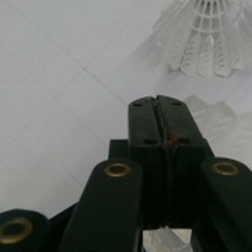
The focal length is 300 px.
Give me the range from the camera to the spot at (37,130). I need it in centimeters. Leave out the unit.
22.5
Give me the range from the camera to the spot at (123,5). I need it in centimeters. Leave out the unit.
24.3
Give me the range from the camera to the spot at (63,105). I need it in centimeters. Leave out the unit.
22.7
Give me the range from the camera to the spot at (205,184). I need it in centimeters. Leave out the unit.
7.6
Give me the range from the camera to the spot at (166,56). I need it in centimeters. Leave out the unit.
22.0
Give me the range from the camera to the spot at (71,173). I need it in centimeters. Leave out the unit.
20.9
